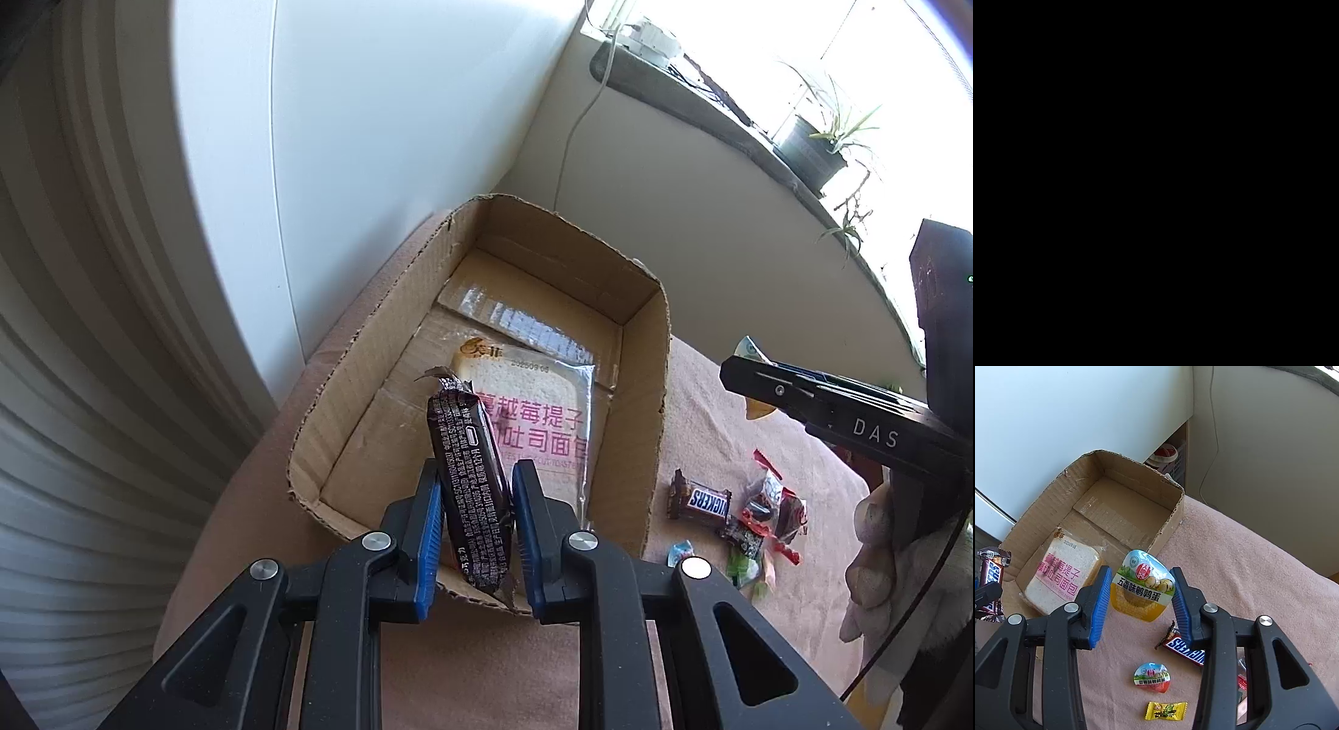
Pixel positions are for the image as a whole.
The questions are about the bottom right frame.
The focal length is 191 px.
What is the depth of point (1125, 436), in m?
0.39
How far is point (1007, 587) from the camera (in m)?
0.23
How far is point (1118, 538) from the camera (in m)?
0.26
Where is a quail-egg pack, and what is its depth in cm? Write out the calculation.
Pixel: (1142, 585)
Endpoints: (1116, 572), (1170, 603)
Size in pixels = √((1170 - 1116)² + (603 - 572)²) = 62 px
Physical size ≈ 3.6 cm
Depth = focal length · physical size / size in pixels = 191 · 3.6 / 62 = 11.1 cm
